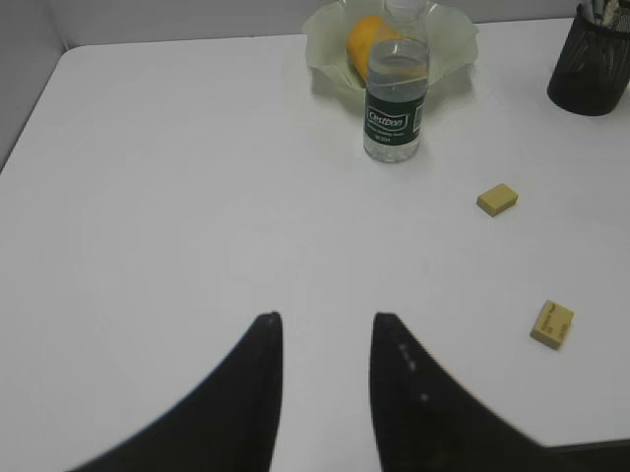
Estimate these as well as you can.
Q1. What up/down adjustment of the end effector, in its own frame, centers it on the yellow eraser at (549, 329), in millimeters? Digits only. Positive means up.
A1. -136

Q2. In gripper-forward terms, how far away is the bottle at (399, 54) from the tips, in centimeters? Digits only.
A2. 34.9

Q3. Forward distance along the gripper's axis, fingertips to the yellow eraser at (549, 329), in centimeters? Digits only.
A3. 21.0

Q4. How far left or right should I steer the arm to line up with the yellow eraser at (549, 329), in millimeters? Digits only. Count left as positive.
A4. -171

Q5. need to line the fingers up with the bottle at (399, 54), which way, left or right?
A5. right

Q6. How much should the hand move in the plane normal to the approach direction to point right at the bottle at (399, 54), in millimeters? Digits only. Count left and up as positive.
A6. (-69, 54)

